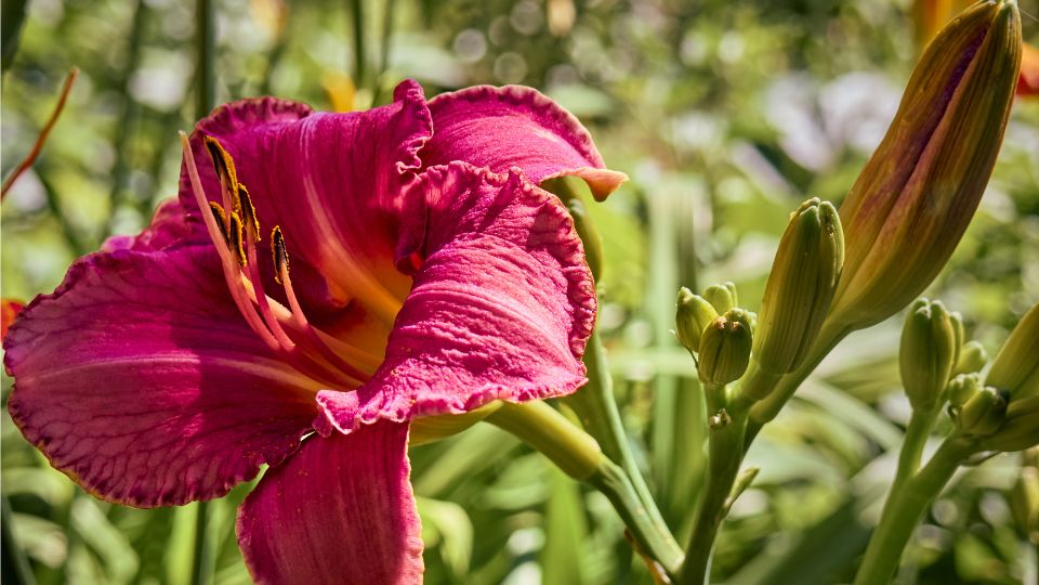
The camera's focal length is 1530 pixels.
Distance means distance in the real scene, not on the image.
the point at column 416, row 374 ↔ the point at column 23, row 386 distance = 9 cm
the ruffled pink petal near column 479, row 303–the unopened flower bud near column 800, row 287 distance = 7 cm
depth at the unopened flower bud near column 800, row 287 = 32 cm
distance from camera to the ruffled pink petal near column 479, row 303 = 30 cm
